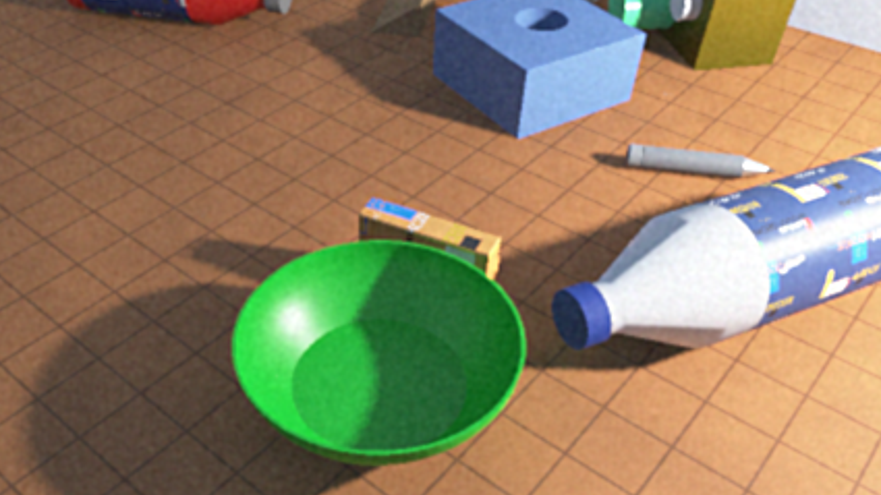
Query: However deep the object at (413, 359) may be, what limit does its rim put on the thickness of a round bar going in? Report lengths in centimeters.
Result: 12.9 cm.
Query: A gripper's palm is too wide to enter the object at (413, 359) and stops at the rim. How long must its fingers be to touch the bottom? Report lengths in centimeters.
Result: 3.4 cm.
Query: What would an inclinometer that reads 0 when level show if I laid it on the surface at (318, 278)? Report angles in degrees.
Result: 62 deg.
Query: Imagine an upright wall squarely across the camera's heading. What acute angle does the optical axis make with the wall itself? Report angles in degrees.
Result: 50 deg.
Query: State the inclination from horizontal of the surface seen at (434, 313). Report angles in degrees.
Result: 45 deg.
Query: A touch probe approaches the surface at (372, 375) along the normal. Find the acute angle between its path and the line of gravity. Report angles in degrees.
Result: 0 deg.
